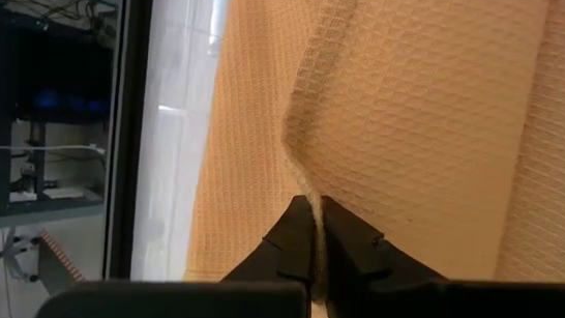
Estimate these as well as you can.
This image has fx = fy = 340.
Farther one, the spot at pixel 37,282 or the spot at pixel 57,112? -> The spot at pixel 37,282.
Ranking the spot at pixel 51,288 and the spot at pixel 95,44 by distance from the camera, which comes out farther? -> The spot at pixel 51,288.
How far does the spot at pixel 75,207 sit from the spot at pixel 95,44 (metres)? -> Around 1.0 m.
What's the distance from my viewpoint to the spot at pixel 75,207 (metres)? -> Around 1.9 m.
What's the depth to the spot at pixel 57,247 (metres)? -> Around 2.7 m.
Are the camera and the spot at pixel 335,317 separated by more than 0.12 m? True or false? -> False.
